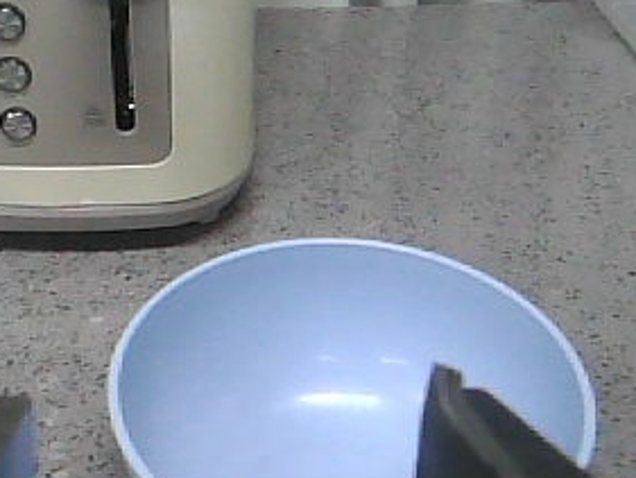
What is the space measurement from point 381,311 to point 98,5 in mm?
144

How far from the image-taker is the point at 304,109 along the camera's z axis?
0.558 metres

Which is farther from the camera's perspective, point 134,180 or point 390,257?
point 134,180

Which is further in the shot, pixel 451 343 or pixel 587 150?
pixel 587 150

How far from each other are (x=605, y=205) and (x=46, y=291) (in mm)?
242

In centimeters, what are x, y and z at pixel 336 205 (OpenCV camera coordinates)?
(0.8, -1.5, 48.7)

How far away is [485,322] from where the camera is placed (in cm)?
35.5

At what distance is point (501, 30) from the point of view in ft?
2.109

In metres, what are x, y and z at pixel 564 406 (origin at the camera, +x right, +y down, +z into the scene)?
(0.068, 0.046, 0.317)

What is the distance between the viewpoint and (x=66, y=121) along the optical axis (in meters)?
0.408

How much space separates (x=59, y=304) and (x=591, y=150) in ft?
0.860

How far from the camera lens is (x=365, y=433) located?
0.362 metres

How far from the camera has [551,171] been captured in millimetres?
517

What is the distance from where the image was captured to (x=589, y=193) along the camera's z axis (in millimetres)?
502

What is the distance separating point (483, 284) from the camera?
35.1 centimetres

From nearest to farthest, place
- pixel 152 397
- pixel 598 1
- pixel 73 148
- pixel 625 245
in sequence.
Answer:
pixel 152 397
pixel 73 148
pixel 625 245
pixel 598 1

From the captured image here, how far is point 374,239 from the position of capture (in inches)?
18.37

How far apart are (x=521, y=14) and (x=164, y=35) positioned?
328 millimetres

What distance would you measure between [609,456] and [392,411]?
7.1 cm

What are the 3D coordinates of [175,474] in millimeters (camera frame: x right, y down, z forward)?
(-43, 70, 330)

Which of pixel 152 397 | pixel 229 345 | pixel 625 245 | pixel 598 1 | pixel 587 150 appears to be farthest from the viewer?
pixel 598 1

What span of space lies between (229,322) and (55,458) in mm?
71

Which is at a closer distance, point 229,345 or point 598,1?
point 229,345
